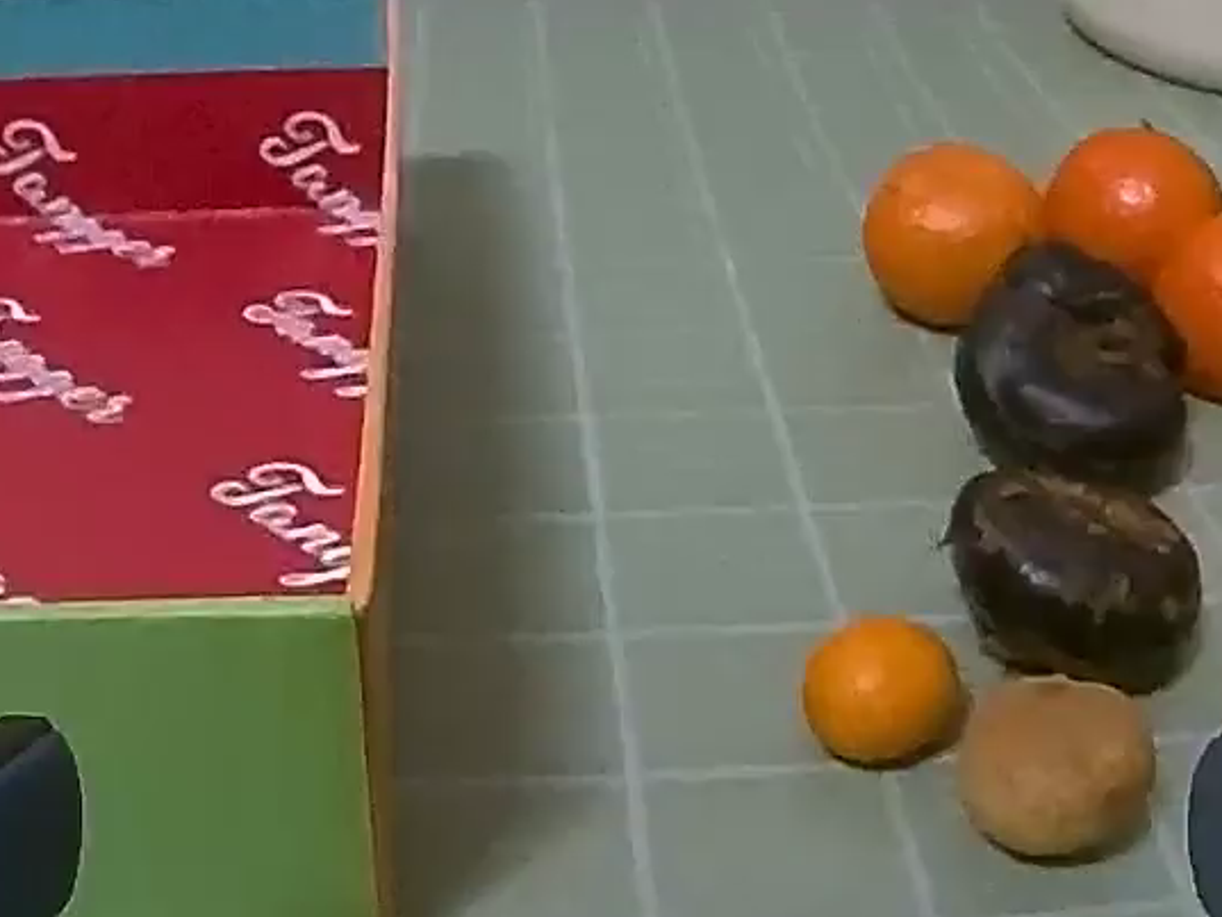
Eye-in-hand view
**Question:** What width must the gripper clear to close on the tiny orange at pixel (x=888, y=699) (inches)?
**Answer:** Approximately 0.9 inches.

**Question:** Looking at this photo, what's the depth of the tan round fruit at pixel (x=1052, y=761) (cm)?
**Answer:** Depth: 21.1 centimetres.

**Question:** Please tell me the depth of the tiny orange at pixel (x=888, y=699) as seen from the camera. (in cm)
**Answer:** About 23.3 centimetres.

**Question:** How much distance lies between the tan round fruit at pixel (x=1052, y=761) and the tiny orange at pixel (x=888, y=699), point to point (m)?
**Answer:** Around 0.029 metres, point to point.

